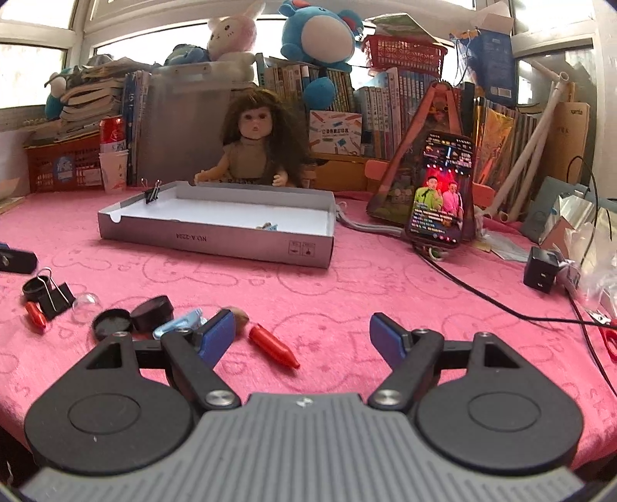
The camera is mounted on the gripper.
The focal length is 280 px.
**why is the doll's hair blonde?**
it isn't, it's brown

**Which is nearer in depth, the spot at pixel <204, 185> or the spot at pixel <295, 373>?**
The spot at pixel <295, 373>.

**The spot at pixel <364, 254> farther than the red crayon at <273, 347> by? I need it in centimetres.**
17.1 centimeters.

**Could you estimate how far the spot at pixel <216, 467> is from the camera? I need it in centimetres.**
3.6 centimeters.

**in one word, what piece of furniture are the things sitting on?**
table

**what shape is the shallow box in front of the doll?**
it's a rectangle.

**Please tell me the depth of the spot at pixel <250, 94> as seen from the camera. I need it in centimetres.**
48.3 centimeters.

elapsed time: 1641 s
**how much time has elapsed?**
1641 seconds

